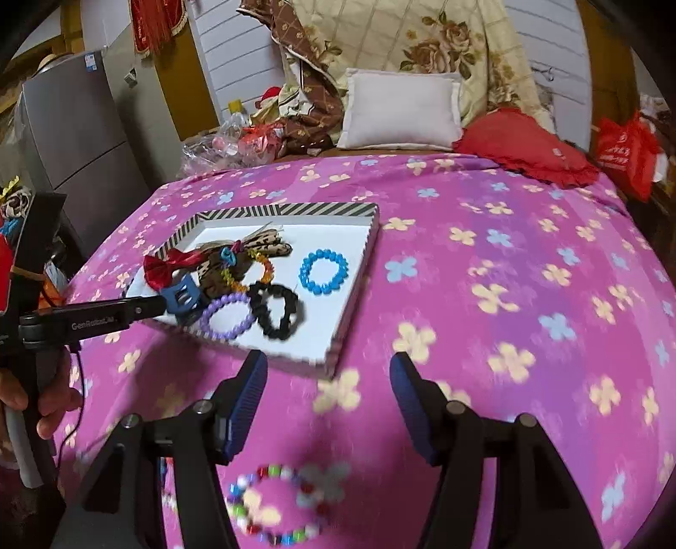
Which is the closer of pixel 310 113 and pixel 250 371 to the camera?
pixel 250 371

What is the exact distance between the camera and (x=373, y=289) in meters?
0.27

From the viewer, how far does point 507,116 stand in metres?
0.54

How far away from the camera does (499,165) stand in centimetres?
47.0

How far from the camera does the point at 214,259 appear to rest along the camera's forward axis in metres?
0.31

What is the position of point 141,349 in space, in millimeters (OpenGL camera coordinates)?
(-249, -92, -249)

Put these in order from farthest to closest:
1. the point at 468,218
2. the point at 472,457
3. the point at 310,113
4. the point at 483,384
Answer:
the point at 310,113 → the point at 468,218 → the point at 483,384 → the point at 472,457

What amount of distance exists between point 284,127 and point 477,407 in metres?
1.01

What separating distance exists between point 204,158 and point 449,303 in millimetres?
956

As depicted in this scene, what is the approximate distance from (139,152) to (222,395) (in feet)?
6.65

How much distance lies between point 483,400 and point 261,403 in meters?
0.18

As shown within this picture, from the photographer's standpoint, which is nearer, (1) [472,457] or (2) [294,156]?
(1) [472,457]

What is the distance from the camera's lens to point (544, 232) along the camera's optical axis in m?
0.29

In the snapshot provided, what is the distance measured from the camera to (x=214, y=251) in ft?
1.13

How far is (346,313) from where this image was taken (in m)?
0.22

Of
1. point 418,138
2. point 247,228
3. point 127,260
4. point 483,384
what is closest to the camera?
point 483,384

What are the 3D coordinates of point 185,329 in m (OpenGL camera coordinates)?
(-0.147, -0.052, -0.215)

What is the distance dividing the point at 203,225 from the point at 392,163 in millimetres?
405

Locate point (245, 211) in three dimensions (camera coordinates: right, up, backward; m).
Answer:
(-0.148, 0.104, -0.392)

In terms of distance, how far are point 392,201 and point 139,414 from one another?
0.45 meters

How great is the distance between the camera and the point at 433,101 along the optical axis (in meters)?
0.68

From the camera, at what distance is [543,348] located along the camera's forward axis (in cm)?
17.4

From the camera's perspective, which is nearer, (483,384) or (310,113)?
(483,384)
